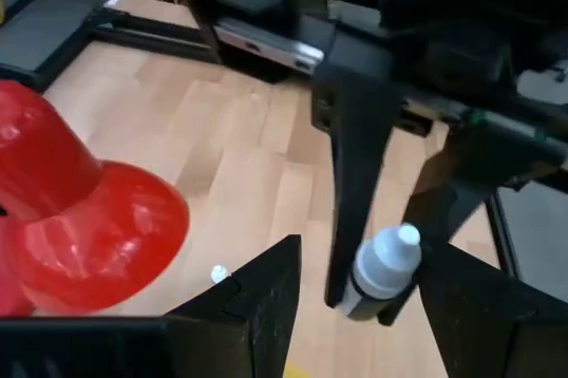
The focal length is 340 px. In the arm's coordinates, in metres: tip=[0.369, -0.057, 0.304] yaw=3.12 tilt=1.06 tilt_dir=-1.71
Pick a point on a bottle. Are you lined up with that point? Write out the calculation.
Bottle: at (386, 261)
Going straight down, the gripper lands at: (362, 251)
Gap right in the image ≈ 0.005 m
Gap up in the image ≈ -0.007 m
Image right, in the arm's axes = (cos(yaw), sin(yaw)) = (cos(3.12), sin(3.12)) = (-1.000, 0.022)
Image up, in the arm's axes = (-sin(yaw), cos(yaw)) = (-0.022, -1.000)
Move = gap right × image right + gap up × image up = 0.005 × (-1.000, 0.022) + (-0.007) × (-0.022, -1.000) = (-0.005, 0.007) m
Goal = tip + move = (0.369, -0.057) + (-0.005, 0.007) = (0.364, -0.050) m
Distance to move = √((-0.005)² + 0.007²) = 0.009 m
Lined up (within 0.02 m)? 0.009 < 0.02, so yes
